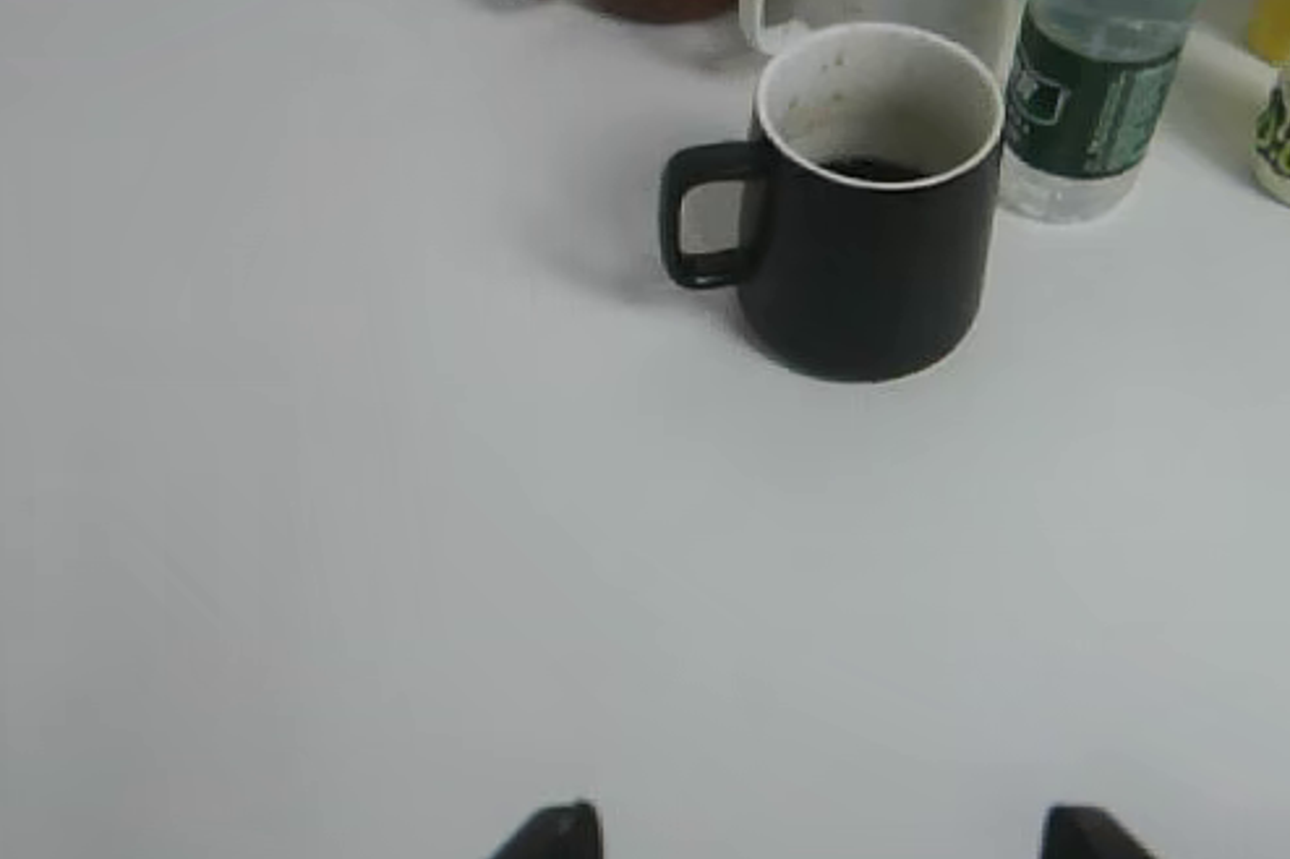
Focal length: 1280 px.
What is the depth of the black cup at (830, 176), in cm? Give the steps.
True span ≈ 11.5 cm
Edges: (803, 369), (852, 25)
Span in the image = √((852 − 803)² + (369 − 25)²) = 347 px
Depth = focal length × true span / span in the image = 1280 × 11.5 / 347 = 42.4 cm
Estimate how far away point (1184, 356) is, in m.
0.468
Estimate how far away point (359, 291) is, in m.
0.467
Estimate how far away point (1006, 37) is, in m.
0.559
